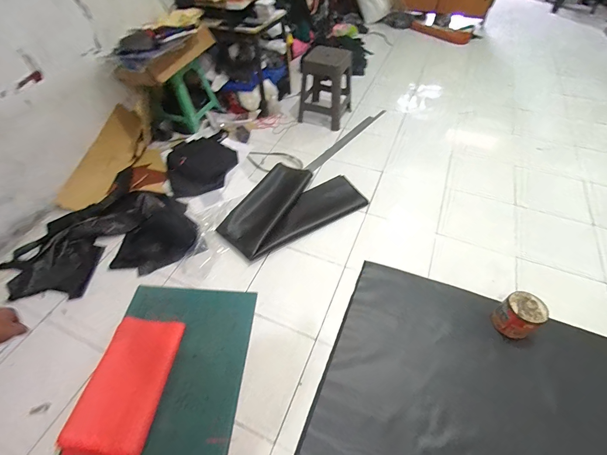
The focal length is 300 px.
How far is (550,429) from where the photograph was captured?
3.715 feet

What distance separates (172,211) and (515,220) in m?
1.948

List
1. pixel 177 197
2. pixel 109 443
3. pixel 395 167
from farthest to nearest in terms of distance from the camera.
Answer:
pixel 395 167 > pixel 177 197 > pixel 109 443

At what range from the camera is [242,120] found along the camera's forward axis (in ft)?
7.940

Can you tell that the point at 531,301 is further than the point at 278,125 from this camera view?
No

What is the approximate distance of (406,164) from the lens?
211.9 centimetres

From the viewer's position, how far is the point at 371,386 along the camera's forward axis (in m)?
1.159

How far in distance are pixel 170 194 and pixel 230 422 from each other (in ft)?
4.655

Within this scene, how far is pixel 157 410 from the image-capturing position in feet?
3.726

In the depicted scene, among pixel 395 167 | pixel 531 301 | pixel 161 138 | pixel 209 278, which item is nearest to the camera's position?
pixel 531 301

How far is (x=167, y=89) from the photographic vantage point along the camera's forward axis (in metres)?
2.022

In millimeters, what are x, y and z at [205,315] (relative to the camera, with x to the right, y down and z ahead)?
(-449, 403, 1368)

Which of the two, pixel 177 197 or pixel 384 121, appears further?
pixel 384 121

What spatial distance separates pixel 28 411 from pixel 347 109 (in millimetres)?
2577

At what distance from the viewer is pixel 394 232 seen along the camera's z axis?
168.1 cm

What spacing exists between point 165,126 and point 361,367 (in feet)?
6.973

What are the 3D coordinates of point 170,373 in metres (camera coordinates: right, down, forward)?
(-0.544, 0.600, 1.216)

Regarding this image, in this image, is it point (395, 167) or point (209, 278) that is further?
point (395, 167)

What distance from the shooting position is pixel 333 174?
1.968 meters

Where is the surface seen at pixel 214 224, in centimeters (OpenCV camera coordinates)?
(-50.6, -1.6, 168.5)

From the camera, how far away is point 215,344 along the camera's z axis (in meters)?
1.298

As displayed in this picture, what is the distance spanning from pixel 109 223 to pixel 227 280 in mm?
786

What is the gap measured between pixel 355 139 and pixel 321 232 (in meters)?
0.949
